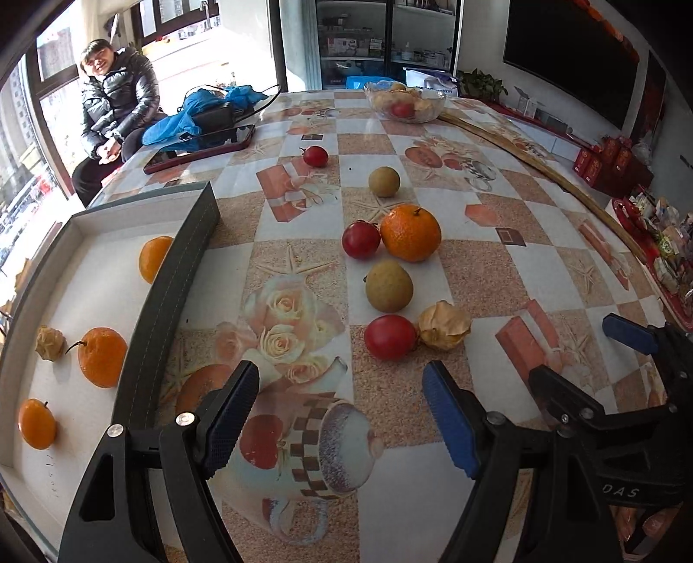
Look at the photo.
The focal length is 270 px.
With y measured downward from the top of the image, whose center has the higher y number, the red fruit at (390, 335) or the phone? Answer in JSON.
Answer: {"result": "the red fruit"}
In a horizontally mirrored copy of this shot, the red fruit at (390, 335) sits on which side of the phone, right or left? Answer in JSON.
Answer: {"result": "left"}
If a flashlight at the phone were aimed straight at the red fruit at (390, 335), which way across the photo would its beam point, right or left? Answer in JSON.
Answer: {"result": "right"}
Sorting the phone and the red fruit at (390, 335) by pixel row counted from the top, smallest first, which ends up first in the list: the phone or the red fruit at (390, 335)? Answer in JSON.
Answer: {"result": "the phone"}
